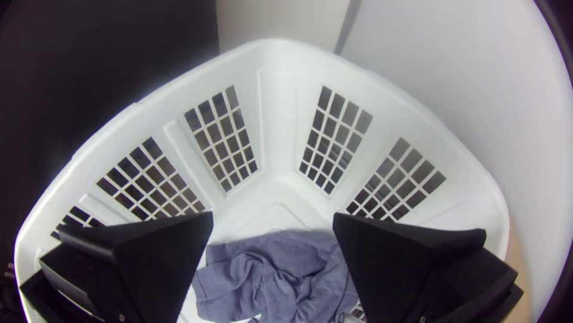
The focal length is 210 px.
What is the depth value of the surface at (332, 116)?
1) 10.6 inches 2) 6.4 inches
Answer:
1) 10.6 inches
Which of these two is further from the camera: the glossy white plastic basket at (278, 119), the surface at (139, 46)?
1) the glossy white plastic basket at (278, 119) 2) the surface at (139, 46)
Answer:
2) the surface at (139, 46)
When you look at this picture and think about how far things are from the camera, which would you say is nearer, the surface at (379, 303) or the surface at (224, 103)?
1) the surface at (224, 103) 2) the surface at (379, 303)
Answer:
2) the surface at (379, 303)
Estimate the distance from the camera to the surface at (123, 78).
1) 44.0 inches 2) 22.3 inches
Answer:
2) 22.3 inches
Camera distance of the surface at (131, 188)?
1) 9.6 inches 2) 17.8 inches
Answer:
1) 9.6 inches
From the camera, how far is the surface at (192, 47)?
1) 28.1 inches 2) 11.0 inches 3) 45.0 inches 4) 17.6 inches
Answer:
1) 28.1 inches
